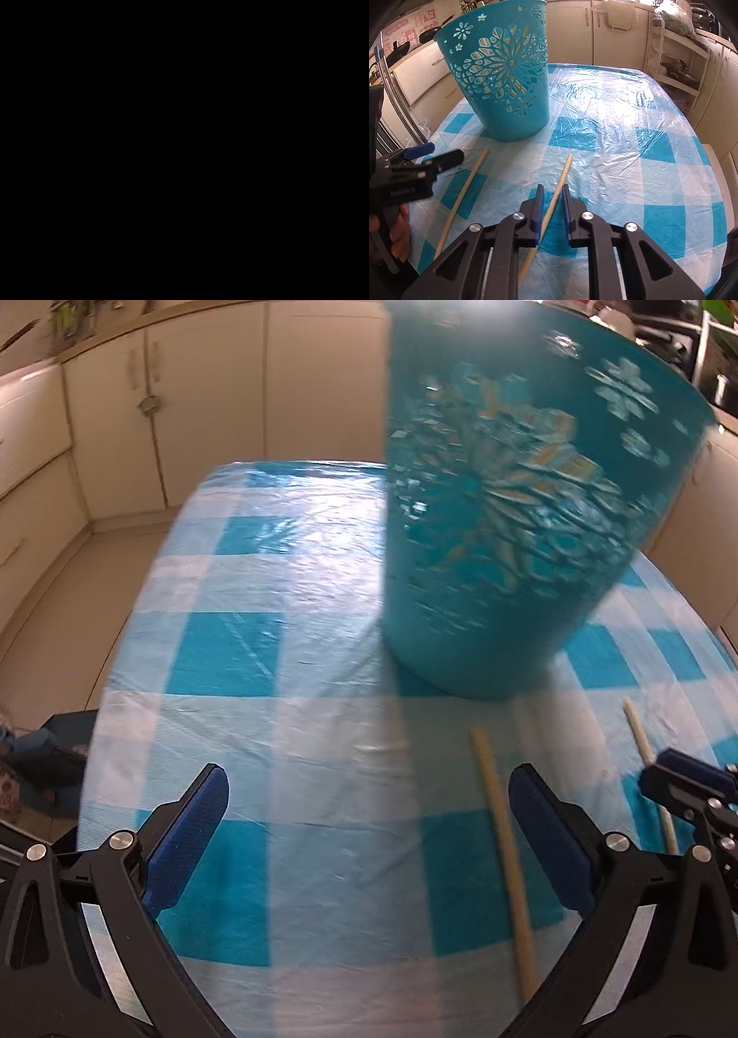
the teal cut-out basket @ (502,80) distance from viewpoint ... 10.9 centimeters.
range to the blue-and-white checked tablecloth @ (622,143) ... 15.8 centimeters.
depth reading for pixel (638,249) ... 4.8 centimeters.
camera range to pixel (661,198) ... 10.7 centimeters.
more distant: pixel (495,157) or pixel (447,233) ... Pixel (495,157).
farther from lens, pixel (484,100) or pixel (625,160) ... Pixel (625,160).
